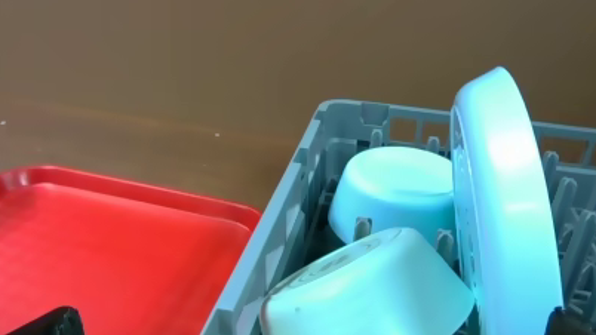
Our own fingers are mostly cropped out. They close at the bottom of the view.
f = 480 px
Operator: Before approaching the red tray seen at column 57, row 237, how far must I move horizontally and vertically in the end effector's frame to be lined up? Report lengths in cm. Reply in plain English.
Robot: Shift 22.6 cm to the left and 16.7 cm down.
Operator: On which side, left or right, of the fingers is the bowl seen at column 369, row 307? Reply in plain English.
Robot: Right, no doubt.
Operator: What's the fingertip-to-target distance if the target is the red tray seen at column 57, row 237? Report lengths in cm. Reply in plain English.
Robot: The red tray seen at column 57, row 237 is 39.4 cm away.
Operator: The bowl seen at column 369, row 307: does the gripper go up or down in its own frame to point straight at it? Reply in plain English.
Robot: For pointing at the bowl seen at column 369, row 307, the required vertical shift in the gripper's own frame is down.
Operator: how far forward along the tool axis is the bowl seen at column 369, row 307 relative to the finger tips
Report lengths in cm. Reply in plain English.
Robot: Roughly 9.2 cm ahead of the tips.
